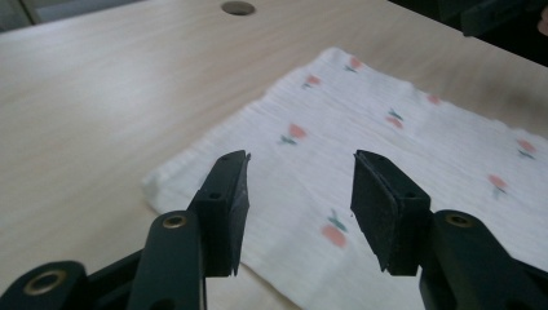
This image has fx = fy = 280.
Estimate the camera's range to the point at column 172, row 264. A rough figure will do. About 0.06 m from the camera.
What's the camera depth reading for the cloth at column 388, row 149? A rough figure will do. That's 0.25 m.
depth from camera for the point at column 270, row 105
A rough figure will do. About 0.27 m from the camera.
Not the pixel distance, the real one: how far is the cloth at column 388, row 149 from the point at column 257, row 283? A rough figure will do. Somewhere around 0.16 m.
Please estimate how far the point at column 8, row 151 lies from the point at column 520, row 39. A rough figure will do. Looks like 0.65 m.
Which of the point at column 349, row 275 and the point at column 418, row 93 is the camera farther from? Looks like the point at column 418, row 93.
